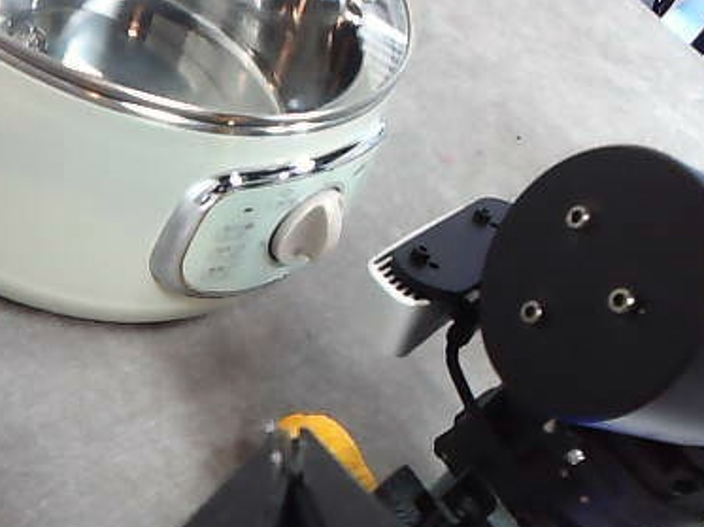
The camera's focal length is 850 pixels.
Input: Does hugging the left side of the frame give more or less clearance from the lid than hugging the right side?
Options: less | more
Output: less
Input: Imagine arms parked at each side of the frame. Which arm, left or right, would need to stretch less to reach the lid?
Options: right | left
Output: left
